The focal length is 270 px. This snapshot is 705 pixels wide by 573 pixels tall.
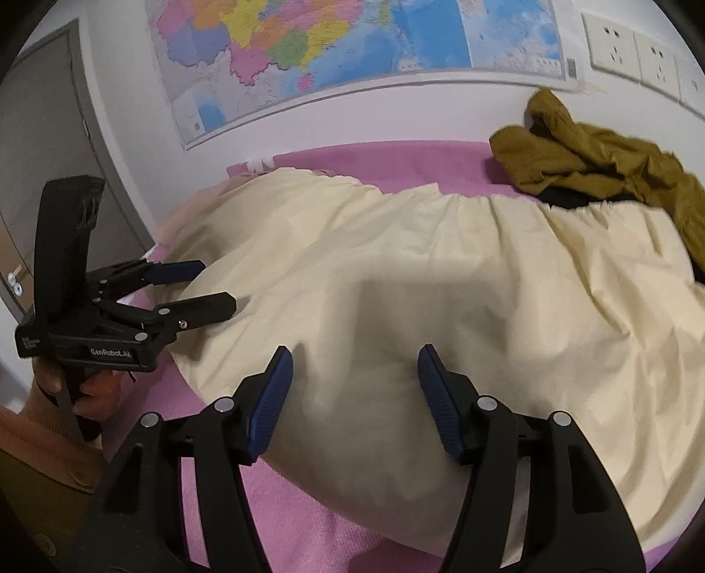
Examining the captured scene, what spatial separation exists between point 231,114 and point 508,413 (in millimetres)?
692

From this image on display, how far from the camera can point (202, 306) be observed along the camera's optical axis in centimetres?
14.1

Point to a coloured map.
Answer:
(352, 39)

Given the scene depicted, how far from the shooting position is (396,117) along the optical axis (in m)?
0.339

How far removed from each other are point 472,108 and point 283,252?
310 millimetres

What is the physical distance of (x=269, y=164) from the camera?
50.8 centimetres

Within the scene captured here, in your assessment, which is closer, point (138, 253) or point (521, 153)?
point (521, 153)

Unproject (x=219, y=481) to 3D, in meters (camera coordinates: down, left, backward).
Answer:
(0.043, 0.029, -0.044)

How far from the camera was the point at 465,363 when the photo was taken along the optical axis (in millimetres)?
106

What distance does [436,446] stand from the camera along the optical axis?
0.084 metres

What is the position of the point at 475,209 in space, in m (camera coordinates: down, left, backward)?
(-0.059, -0.093, -0.180)

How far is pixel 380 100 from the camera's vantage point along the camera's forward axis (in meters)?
0.336

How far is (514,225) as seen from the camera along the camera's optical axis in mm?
150

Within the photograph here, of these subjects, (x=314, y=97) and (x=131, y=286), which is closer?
(x=131, y=286)

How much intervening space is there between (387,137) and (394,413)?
386 mm

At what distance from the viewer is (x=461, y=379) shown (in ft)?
0.279

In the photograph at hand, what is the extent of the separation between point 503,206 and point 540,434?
0.545 feet

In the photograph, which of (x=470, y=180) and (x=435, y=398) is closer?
(x=435, y=398)
